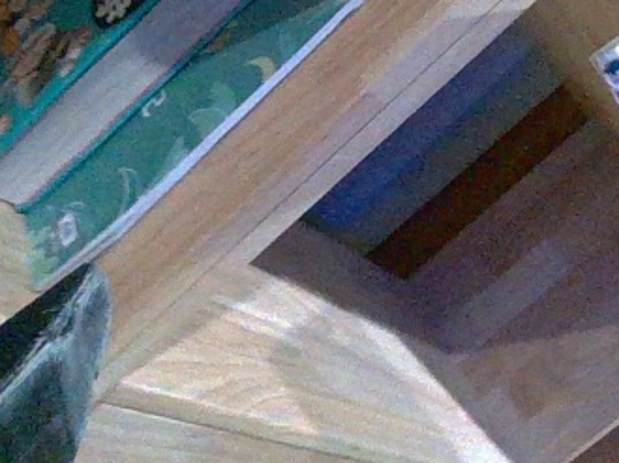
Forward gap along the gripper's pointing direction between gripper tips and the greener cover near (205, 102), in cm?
26.6 cm
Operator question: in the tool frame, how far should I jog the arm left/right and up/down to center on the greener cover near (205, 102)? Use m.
0.076 m left, 0.106 m down
